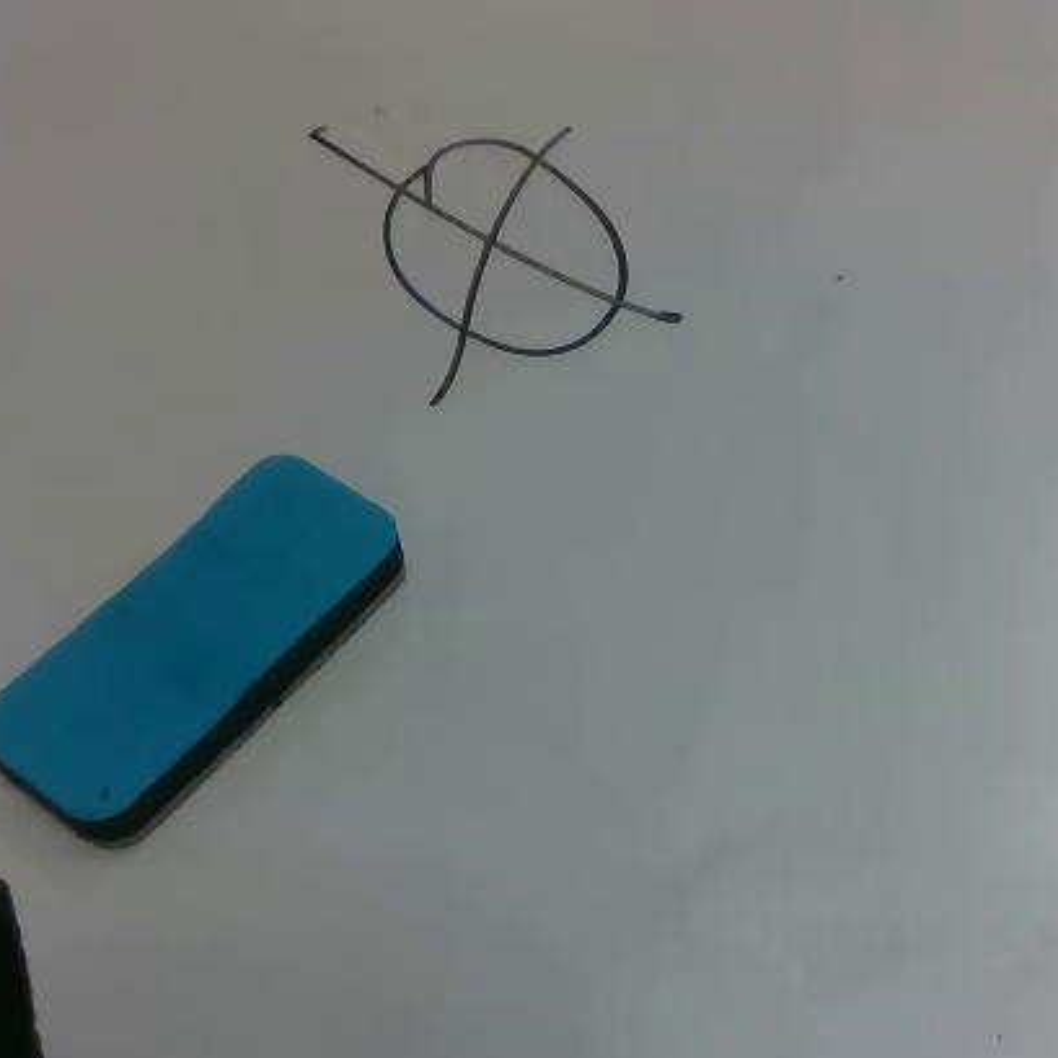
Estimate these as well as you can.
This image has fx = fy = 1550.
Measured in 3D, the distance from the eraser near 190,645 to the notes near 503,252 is 17.1 centimeters.
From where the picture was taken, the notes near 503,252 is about 49.5 centimeters away.
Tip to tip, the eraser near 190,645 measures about 11.4 centimeters.
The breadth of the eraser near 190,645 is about 5.1 centimeters.
